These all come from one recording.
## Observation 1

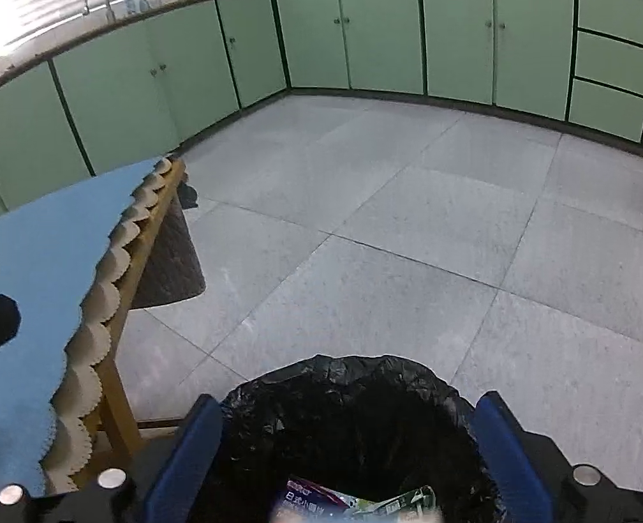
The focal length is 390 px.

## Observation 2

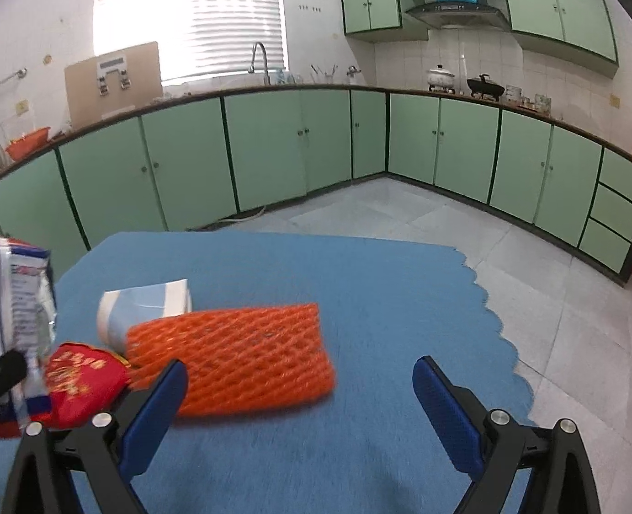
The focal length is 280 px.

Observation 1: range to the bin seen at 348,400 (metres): 0.399
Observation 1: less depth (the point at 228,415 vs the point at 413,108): point at 228,415
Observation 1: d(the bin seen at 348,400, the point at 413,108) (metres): 1.791
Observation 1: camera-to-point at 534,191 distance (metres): 1.159
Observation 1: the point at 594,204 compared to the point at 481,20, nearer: point at 594,204
